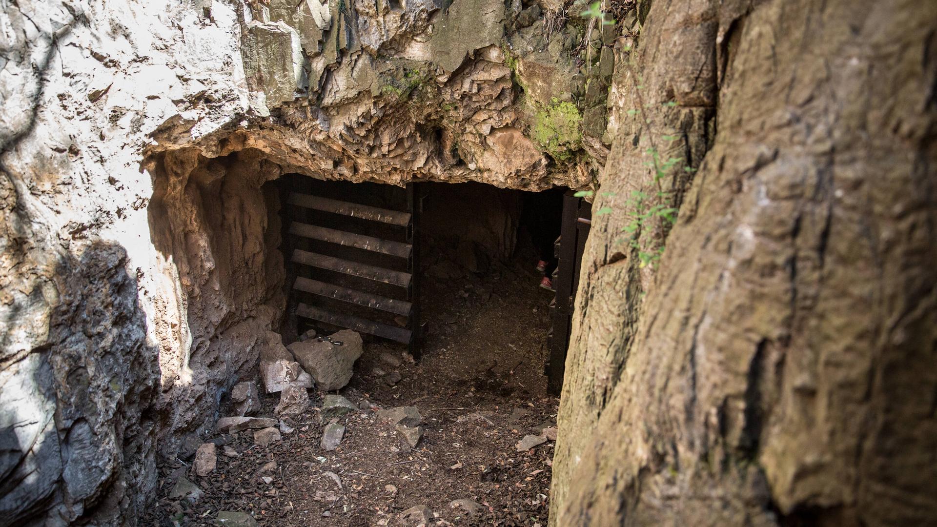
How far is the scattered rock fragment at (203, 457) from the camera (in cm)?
394.9
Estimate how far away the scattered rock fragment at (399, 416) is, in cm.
452.3
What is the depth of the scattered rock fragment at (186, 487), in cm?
369.1
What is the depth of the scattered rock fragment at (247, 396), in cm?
460.9
